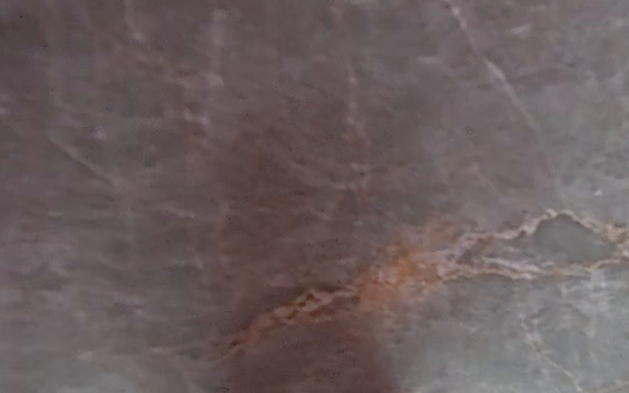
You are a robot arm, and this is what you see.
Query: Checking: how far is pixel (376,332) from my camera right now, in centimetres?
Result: 8.4
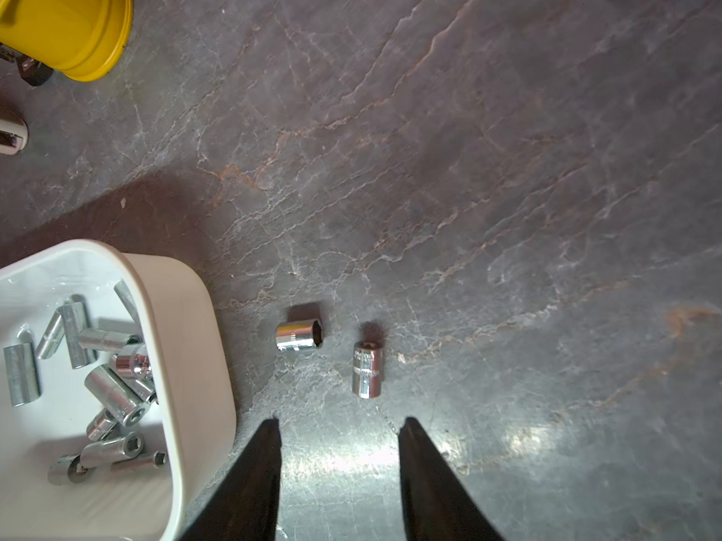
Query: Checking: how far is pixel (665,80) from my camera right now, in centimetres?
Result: 14.9
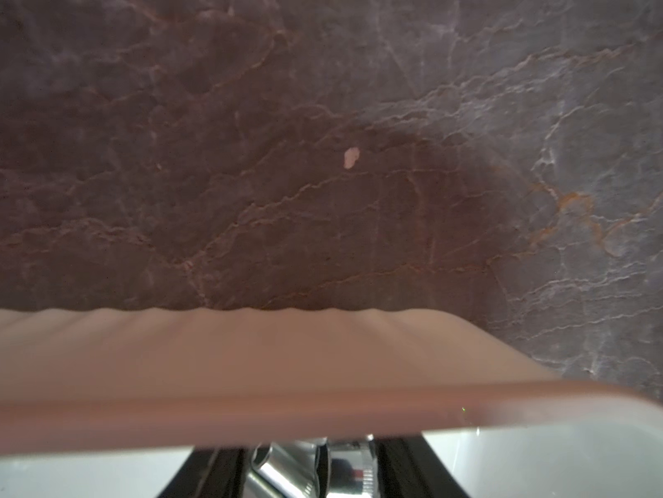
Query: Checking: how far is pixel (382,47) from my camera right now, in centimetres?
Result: 9.6
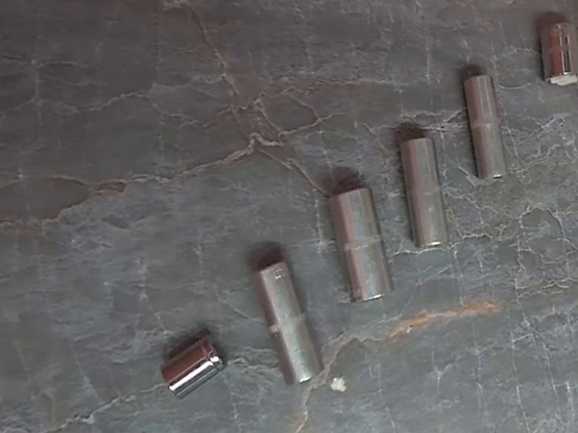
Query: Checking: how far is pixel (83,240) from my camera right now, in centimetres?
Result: 28.5
